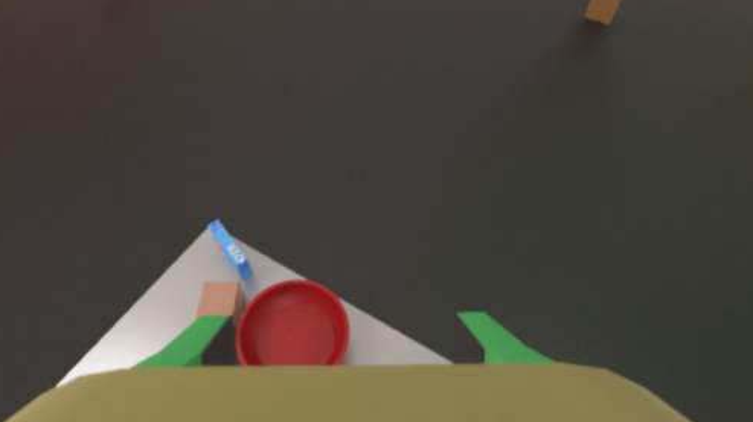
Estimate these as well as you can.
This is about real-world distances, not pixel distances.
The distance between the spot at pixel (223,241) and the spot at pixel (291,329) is 5.0 in.
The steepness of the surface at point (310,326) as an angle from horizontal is 0°.
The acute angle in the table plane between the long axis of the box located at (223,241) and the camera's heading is 43°.
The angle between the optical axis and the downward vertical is 36°.
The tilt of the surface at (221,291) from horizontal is 0°.
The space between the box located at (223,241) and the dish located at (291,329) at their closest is 1.5 in.
